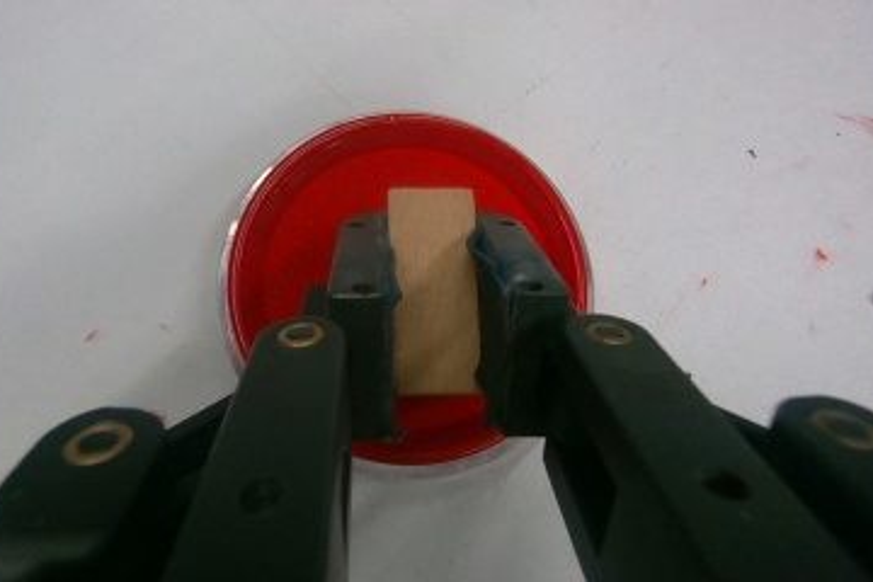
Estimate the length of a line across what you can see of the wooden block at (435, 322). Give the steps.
True size ≈ 3.8 cm
Opposite edges: (430, 191), (438, 394)
Apparent size = √((438 − 430)² + (394 − 191)²) = 203 px
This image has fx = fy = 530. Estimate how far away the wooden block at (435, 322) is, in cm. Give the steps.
Depth = focal length × true size / apparent size = 530 × 3.8 / 203 = 9.9 cm
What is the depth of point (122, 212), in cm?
12.2
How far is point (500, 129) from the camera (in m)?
0.135
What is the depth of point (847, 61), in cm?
14.9
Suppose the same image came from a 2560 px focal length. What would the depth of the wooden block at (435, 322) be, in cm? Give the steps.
Depth = focal length × true size / apparent size = 2560 × 3.8 / 203 = 47.9 cm
